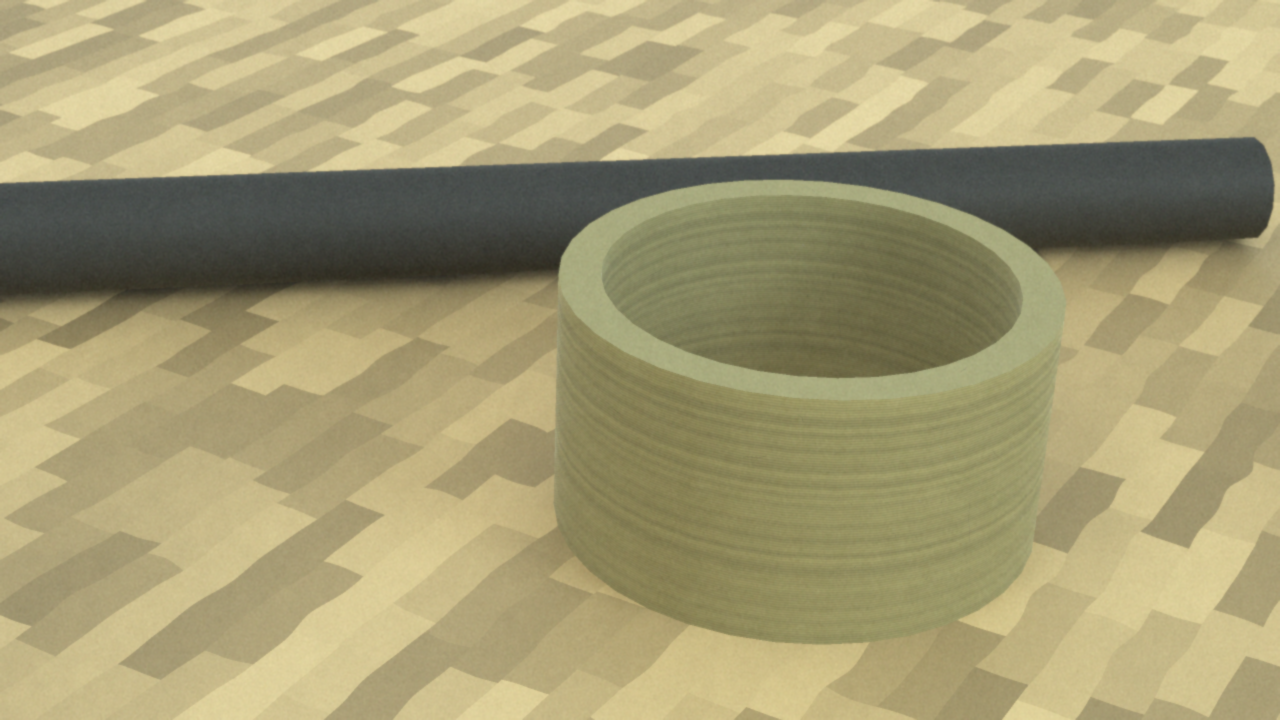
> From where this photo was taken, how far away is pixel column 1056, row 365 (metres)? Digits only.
0.386
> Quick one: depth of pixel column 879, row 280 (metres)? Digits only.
0.433
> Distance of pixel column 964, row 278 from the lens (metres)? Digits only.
0.418
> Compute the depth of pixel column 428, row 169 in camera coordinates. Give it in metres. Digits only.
0.491
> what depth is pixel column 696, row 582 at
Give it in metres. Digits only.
0.376
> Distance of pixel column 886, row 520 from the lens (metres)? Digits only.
0.367
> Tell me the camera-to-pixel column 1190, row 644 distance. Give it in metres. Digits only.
0.381
